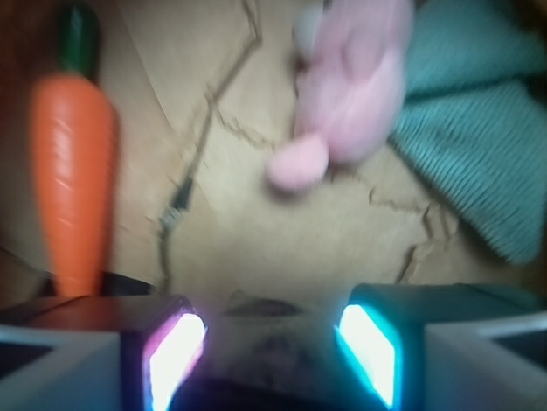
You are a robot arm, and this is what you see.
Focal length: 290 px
Query: Measure how far point (300, 309) and point (375, 226) are from each other.
[a] 1.4 cm
[b] 2.6 cm
[c] 5.1 cm
Result: [c] 5.1 cm
Query: Estimate how far from the lens point (300, 309) is.
[a] 19.1 cm
[b] 8.9 cm
[c] 6.1 cm
[d] 13.0 cm
Result: [d] 13.0 cm
Query: how much farther is point (141, 107) compared to point (488, 92)
[a] 0.8 cm
[b] 2.5 cm
[c] 1.4 cm
Result: [b] 2.5 cm
Query: Is point (58, 218) less than 20 cm out from the lens?
[a] Yes
[b] No
Result: [a] Yes
Query: distance from camera to point (192, 276)?
[a] 59.6 cm
[b] 127.6 cm
[c] 27.8 cm
[d] 13.0 cm
Result: [d] 13.0 cm
Query: Find the distance between point (403, 28) and the camera.
[a] 39.6 cm
[b] 19.3 cm
[c] 81.2 cm
[d] 9.4 cm
Result: [d] 9.4 cm
Query: quick q: point (375, 226) under 9.2 cm from the cam?
[a] No
[b] Yes
Result: [a] No
